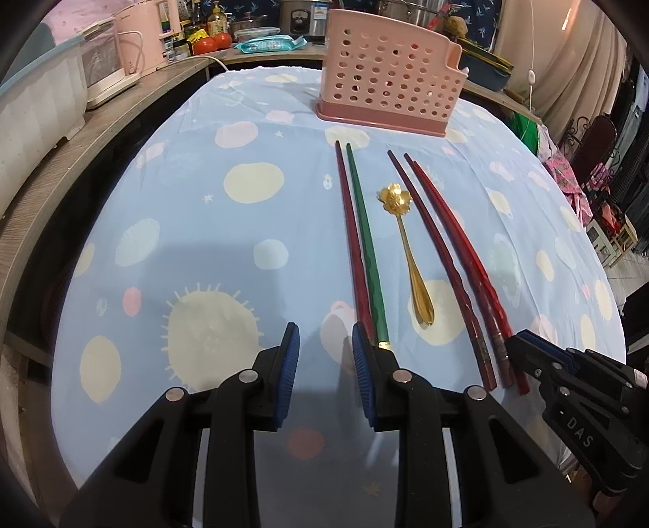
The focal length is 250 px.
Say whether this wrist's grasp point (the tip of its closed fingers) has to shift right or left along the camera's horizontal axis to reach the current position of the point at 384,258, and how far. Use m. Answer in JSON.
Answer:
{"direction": "right", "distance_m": 0.042}

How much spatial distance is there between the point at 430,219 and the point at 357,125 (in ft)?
0.525

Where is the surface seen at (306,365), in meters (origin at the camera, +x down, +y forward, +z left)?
(0.056, 0.128, 0.010)

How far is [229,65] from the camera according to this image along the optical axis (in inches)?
19.38

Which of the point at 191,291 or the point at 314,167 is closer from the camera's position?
the point at 191,291

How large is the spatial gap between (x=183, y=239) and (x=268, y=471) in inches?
6.39

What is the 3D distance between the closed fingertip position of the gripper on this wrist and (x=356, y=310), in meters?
0.027

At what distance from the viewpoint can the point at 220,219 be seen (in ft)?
0.572

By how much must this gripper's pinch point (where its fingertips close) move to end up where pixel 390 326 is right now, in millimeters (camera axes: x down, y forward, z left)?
(3, 13, -40)

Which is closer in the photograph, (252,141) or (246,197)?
(246,197)

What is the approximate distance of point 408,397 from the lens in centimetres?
6.6

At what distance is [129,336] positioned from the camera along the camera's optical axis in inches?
4.75

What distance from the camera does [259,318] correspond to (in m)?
0.139

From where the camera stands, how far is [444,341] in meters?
0.140

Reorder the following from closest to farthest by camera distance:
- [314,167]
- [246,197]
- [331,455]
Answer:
1. [331,455]
2. [246,197]
3. [314,167]

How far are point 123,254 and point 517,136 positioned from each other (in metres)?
1.176

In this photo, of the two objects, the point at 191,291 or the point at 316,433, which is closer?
the point at 316,433

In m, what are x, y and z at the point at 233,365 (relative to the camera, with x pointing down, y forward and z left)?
(0.057, 0.123, 0.051)

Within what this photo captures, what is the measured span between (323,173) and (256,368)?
0.574ft

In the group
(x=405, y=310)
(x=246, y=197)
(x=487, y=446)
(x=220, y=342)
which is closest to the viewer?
(x=487, y=446)

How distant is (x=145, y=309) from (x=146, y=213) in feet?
0.307

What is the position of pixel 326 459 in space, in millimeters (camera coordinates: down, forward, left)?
(103, 101, -1)

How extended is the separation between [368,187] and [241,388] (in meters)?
0.184

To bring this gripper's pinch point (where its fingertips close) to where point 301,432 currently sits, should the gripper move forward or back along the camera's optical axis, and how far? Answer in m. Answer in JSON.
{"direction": "back", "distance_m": 0.022}

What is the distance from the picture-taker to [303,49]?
1.706 feet

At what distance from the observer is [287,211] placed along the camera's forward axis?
0.184 metres

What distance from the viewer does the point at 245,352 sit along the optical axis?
128mm
